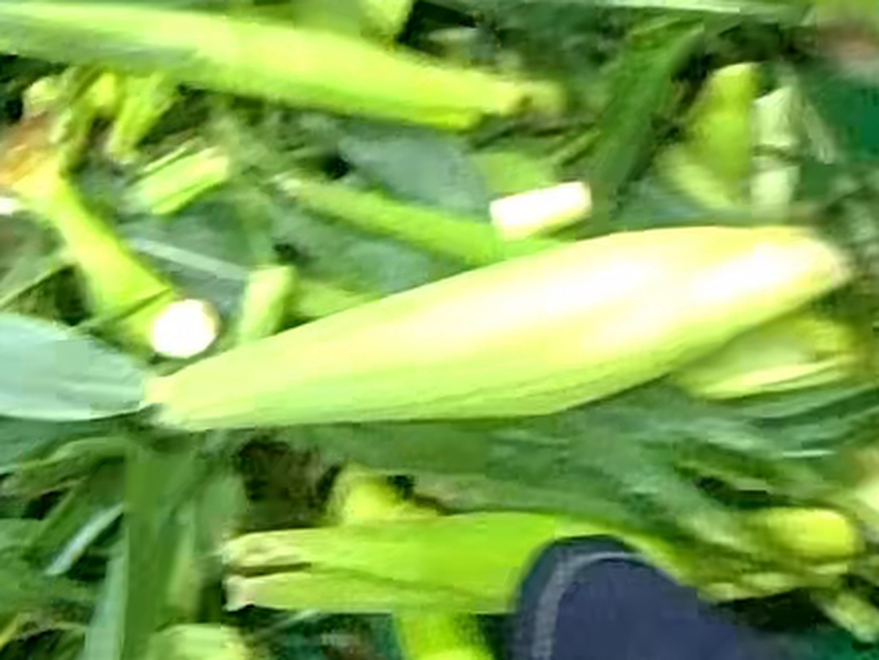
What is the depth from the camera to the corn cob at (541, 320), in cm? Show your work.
Opposite edges: (175, 429), (829, 241)
Physical span across the line of sight ≈ 22.2 cm
Apparent span = √((829 - 175)² + (429 - 241)²) = 680 px
Focal length ≈ 1230 px
Depth = focal length × physical span / apparent span = 1230 × 22.2 / 680 = 40.2 cm
